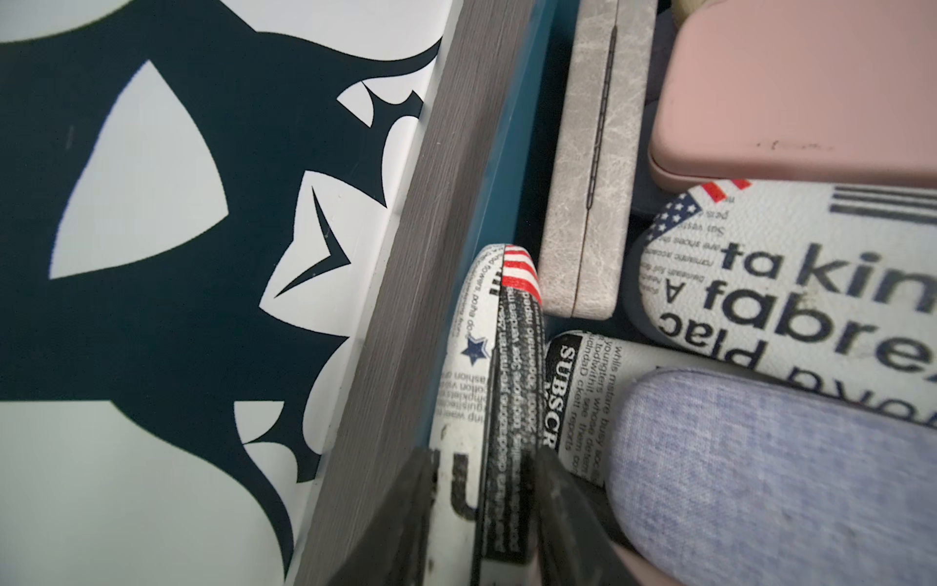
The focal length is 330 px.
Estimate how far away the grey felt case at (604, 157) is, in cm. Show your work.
Physical size ≈ 3.1 cm
Opposite edges: (556, 150), (635, 162)
Size in the image = sqrt((635 - 556)^2 + (162 - 150)^2) = 80 px
Depth = focal length * physical size / size in the image = 330 * 3.1 / 80 = 12.8 cm
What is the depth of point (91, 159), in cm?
16.6
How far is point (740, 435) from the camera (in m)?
0.10
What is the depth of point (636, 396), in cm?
11.1
